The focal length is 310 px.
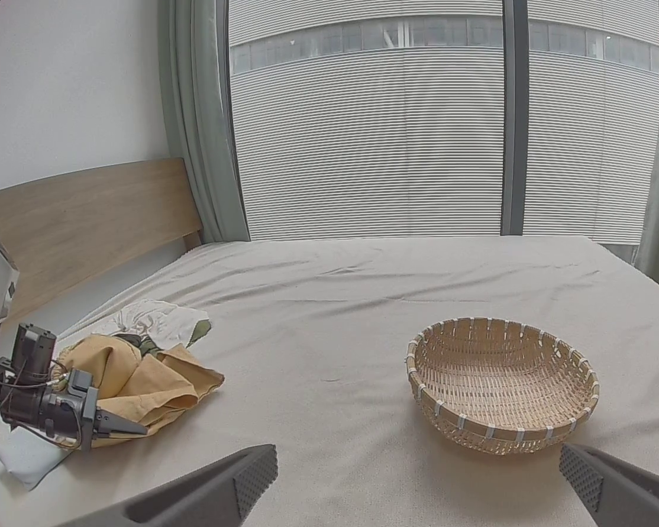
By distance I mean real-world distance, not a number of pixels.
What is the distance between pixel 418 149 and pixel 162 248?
1.334 meters

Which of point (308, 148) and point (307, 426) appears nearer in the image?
point (307, 426)

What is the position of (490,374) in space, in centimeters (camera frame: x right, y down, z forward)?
(26.0, 18.3, 43.6)

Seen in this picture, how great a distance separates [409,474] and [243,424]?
27.1 cm

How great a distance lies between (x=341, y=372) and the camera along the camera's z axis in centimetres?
52.6

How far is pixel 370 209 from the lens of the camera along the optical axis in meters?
1.521

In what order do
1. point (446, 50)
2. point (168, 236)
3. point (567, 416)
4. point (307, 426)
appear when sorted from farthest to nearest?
point (168, 236), point (446, 50), point (307, 426), point (567, 416)

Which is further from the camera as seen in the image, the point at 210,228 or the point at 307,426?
the point at 210,228

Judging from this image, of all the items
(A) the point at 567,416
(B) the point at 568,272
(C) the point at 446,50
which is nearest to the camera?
(A) the point at 567,416

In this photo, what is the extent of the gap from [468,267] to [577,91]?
1.003 metres

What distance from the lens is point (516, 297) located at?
2.194 ft

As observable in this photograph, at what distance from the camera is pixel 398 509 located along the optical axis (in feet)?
0.879

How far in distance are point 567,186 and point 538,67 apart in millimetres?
558

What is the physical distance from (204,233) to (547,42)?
1928 mm

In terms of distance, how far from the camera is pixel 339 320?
0.706 meters

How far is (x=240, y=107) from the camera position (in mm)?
1578

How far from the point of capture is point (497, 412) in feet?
1.186

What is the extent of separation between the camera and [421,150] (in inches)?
53.93

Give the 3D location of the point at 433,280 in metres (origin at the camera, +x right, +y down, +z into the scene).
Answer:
(0.294, 0.047, 0.842)

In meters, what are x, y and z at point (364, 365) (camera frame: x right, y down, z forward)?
(0.059, 0.182, 0.534)

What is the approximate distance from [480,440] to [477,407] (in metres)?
0.136

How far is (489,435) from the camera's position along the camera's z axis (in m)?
0.247

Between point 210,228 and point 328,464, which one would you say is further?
point 210,228
